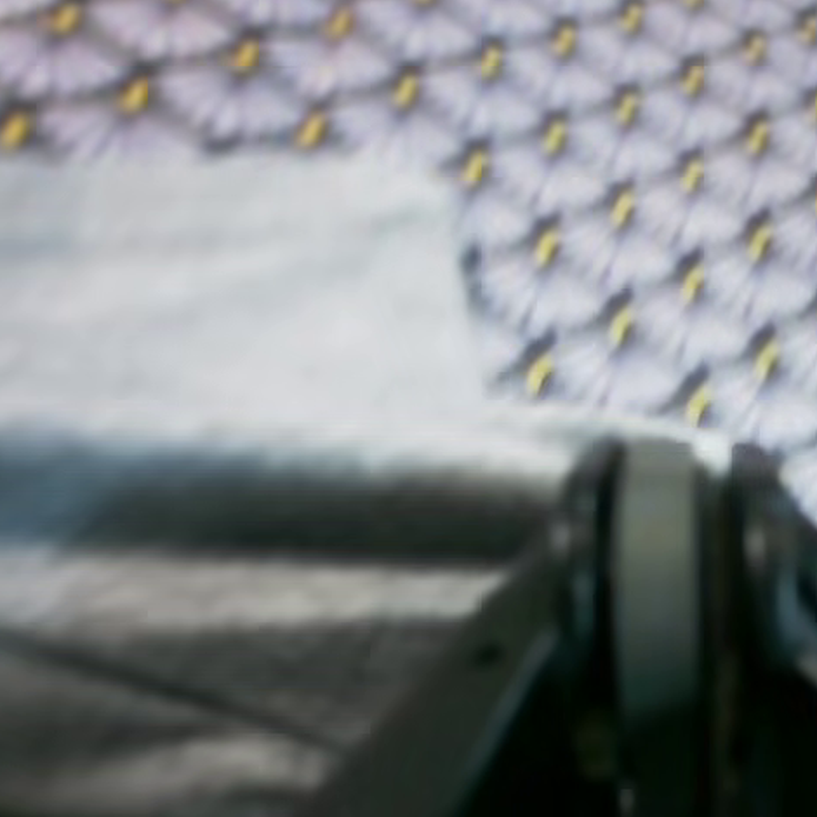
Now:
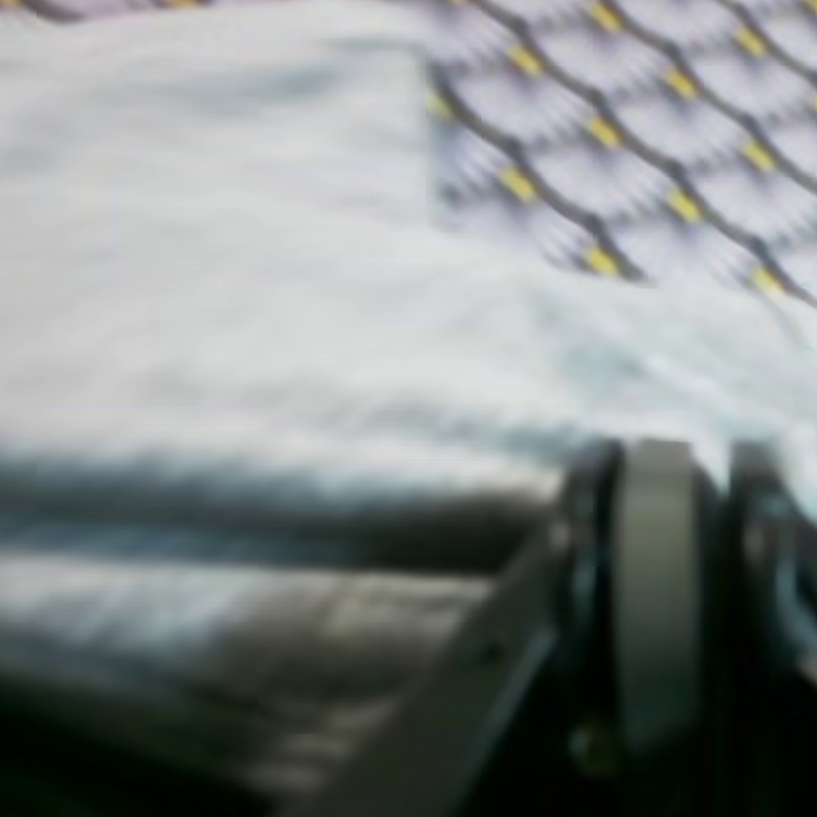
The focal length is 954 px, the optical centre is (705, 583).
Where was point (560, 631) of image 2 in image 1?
on the gripper
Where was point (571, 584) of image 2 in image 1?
on the gripper
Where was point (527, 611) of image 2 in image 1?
on the gripper
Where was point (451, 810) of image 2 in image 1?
on the gripper
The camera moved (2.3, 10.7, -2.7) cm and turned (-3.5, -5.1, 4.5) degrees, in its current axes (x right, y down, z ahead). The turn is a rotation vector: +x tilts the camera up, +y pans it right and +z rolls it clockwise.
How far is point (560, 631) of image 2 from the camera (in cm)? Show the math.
Same point in image 1: it moves with the camera, so can't triangulate
Depth ≈ 9.0 cm
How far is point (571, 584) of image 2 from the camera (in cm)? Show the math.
Same point in image 1: it moves with the camera, so can't triangulate
Depth ≈ 9.4 cm
